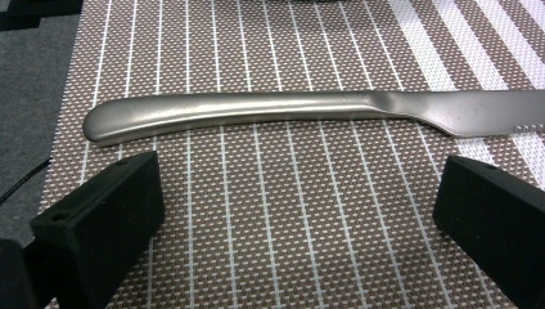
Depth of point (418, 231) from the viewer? 93 millimeters.
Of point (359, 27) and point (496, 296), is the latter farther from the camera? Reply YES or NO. NO.
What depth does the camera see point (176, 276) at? 86 millimeters.
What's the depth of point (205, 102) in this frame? 106 millimeters.
